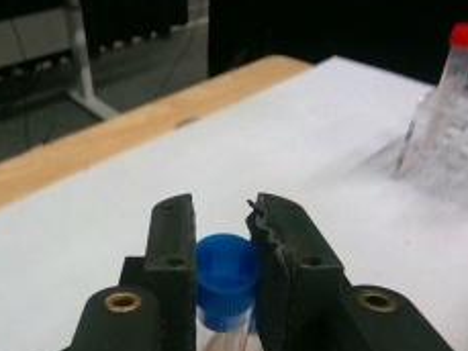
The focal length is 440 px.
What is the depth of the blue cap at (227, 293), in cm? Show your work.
True span ≈ 2.1 cm
Endpoints: (227, 235), (227, 329)
Span in pixels = 329 − 235 = 94 px
Distance = focal length × true span ÷ span in pixels = 440 × 2.1 ÷ 94 = 9.8 cm
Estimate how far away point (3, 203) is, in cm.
39.9
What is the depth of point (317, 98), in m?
0.507
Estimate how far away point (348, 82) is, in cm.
54.2
